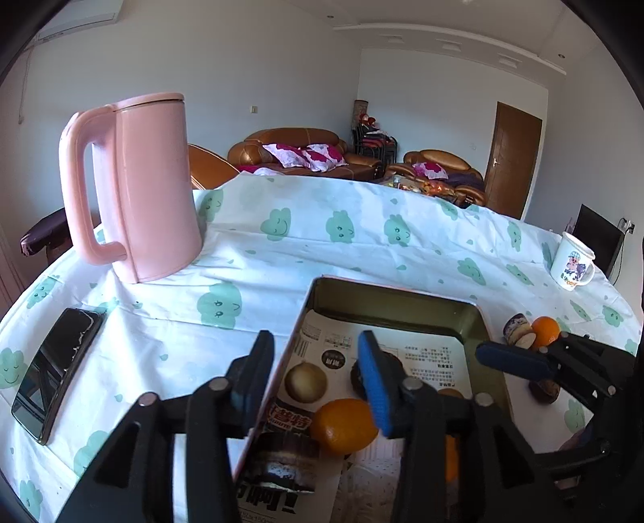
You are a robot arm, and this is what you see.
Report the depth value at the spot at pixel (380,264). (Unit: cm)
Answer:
31.2 centimetres
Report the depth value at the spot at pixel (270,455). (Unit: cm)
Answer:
9.1 centimetres
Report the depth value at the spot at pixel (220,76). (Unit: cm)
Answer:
176.6 centimetres
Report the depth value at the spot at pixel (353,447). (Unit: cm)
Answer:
10.8 centimetres
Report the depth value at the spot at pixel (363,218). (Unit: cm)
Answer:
37.8 centimetres
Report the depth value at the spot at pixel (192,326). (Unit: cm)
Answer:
19.6 centimetres
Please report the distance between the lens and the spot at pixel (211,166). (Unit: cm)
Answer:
105.2 centimetres
